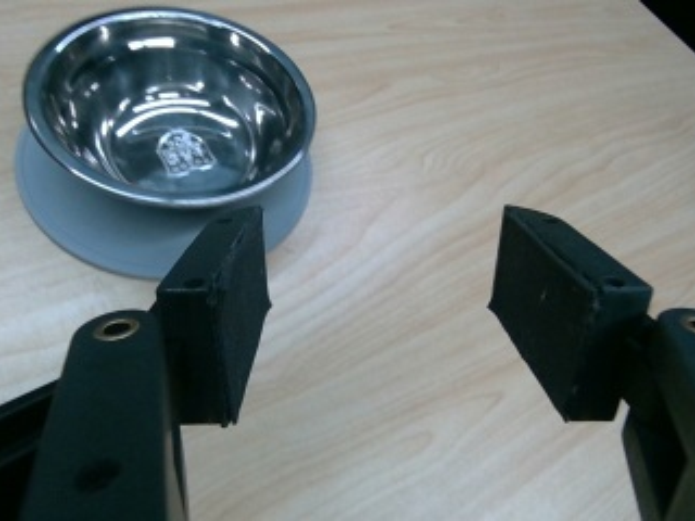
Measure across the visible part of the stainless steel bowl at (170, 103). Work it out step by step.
Real size ≈ 13.4 cm
Opposite edges: (27, 108), (313, 108)
Size in the image = 313 - 27 = 286 px
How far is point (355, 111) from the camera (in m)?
0.34
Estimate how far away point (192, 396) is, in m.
0.08
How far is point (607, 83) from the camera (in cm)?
44.8
